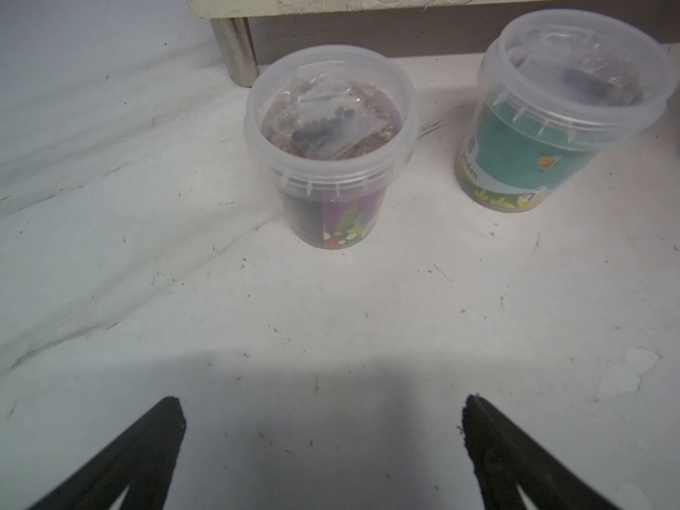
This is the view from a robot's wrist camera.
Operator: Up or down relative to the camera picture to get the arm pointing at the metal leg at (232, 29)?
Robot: Up.
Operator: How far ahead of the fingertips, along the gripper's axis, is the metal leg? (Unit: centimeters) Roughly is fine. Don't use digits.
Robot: Sixteen centimetres.
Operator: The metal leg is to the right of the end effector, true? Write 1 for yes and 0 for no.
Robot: 0
